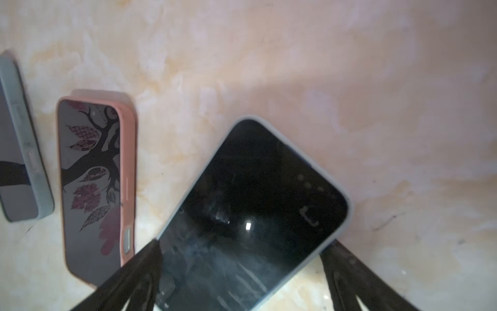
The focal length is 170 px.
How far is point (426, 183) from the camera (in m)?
0.080
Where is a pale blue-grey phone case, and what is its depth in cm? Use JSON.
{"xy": [252, 210], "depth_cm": 9.8}
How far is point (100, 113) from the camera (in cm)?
12.4
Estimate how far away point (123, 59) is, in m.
0.127
